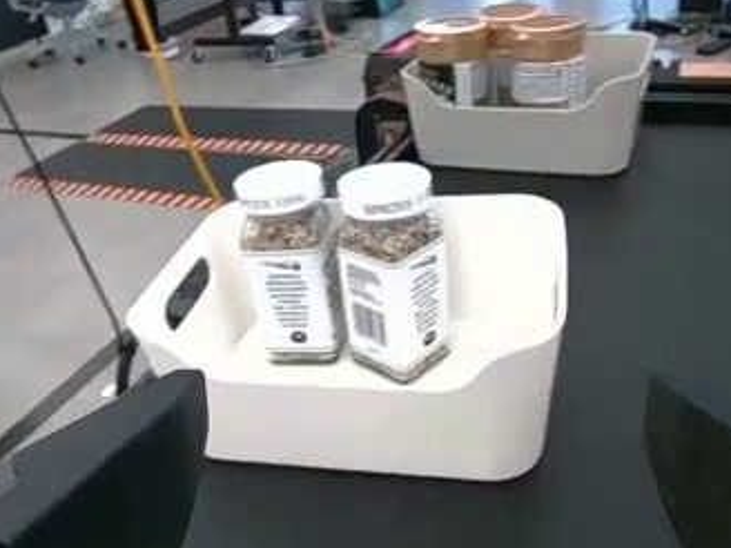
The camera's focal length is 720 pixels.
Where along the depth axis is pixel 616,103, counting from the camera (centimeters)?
55.1 cm
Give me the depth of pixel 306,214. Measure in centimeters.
36.8 cm
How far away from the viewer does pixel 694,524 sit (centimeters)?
9.3 cm
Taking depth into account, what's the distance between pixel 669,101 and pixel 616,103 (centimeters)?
14.6 cm
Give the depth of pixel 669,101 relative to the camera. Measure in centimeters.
66.4 cm
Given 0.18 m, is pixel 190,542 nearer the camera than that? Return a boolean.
False
